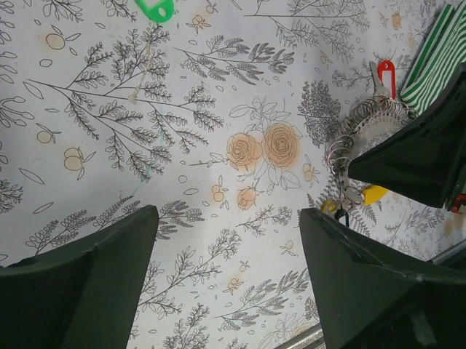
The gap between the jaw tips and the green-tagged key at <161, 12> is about one hundred forty-three millimetres.
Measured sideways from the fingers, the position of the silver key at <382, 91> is one hundred seventy-five millimetres to the right.
